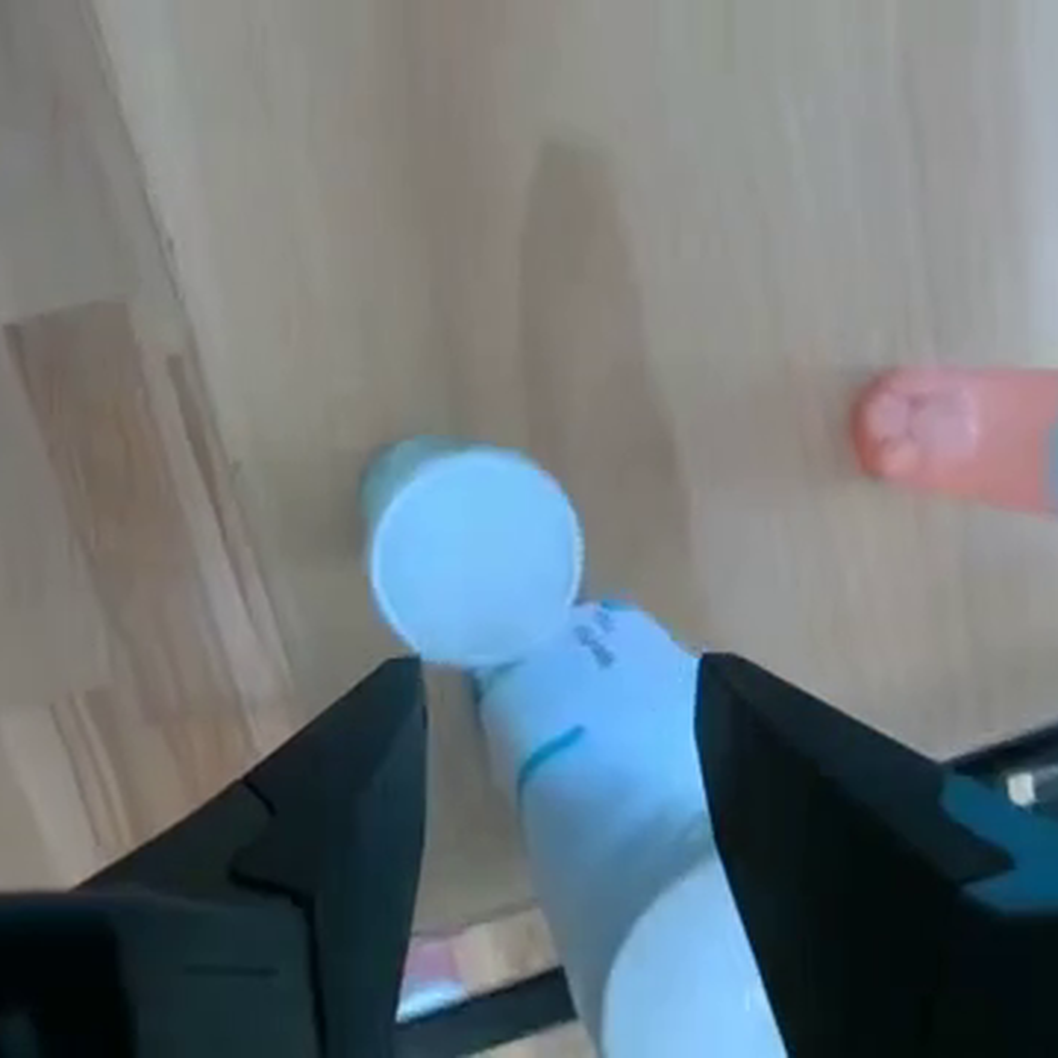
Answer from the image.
With x increasing rightward in the image, would sorting the list [the orange bottle seen at x=1041, y=451, the white-capped bottle seen at x=474, y=548] by ascending x leave it unchanged?
Answer: no
Measuring horizontal pixel position from the image's left edge, is the orange bottle seen at x=1041, y=451 farther from that edge than the white-capped bottle seen at x=474, y=548?
Answer: yes
